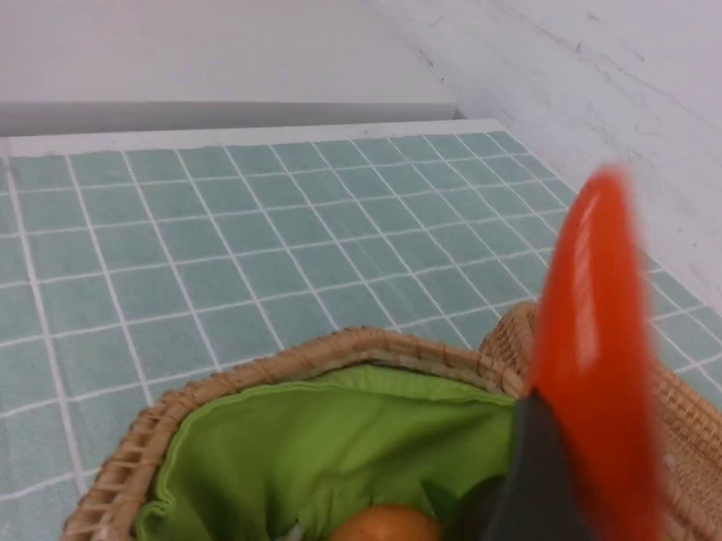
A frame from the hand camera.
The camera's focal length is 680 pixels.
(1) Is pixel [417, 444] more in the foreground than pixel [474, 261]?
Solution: yes
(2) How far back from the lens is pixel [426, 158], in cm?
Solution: about 71.1 cm
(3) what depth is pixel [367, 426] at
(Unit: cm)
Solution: about 26.7 cm
